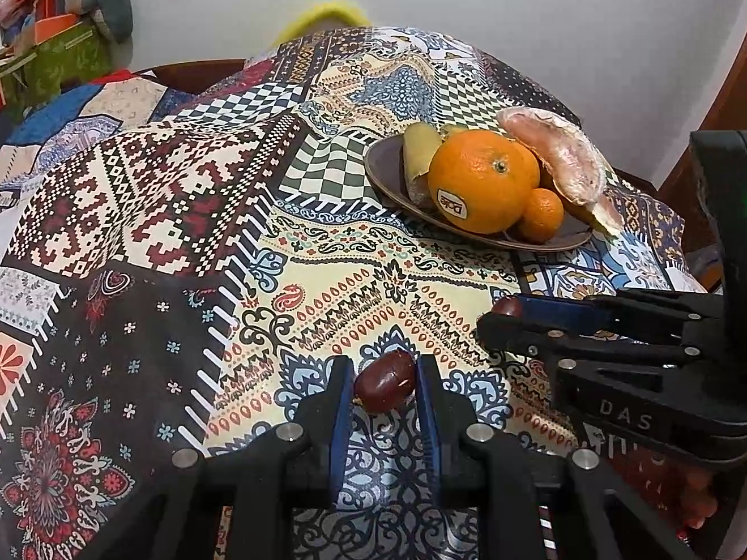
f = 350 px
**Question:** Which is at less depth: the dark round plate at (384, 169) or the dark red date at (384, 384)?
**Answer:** The dark red date is the nearer one.

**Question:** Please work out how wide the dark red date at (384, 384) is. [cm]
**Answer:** I'd say 2.3 cm.

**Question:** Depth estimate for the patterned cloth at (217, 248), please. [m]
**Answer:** Roughly 0.161 m from the viewpoint.

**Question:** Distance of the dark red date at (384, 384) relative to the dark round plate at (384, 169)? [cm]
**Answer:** That's roughly 18.7 cm.

